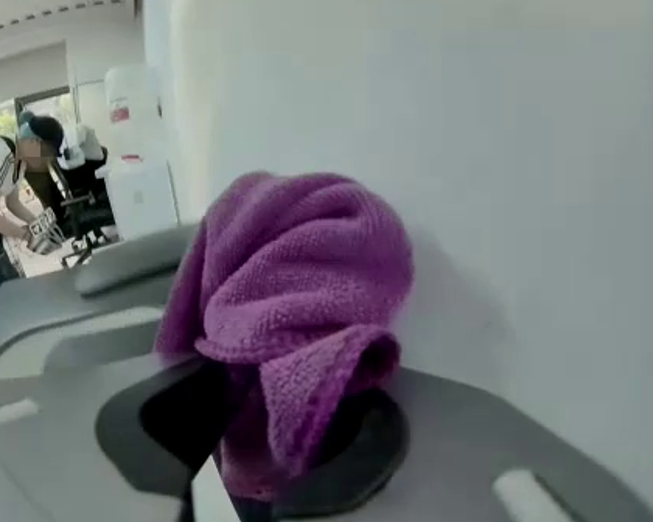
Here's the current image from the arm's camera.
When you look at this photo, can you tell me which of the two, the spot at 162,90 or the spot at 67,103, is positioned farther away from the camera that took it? The spot at 67,103
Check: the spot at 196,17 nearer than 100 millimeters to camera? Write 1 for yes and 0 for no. 0
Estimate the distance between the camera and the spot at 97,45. 1384 millimeters
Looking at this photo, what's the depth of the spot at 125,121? 680 millimeters
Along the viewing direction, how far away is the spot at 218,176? 292 millimeters
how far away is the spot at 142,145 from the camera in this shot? 782 millimeters
